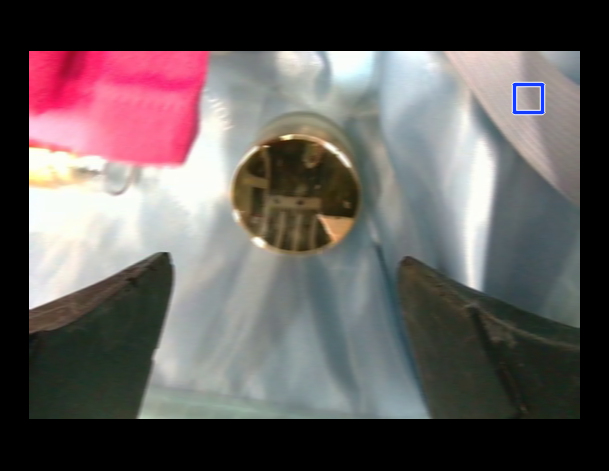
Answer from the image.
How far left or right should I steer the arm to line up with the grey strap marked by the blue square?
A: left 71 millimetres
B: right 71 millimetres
B
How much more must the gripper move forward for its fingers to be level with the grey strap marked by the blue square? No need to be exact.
12 millimetres
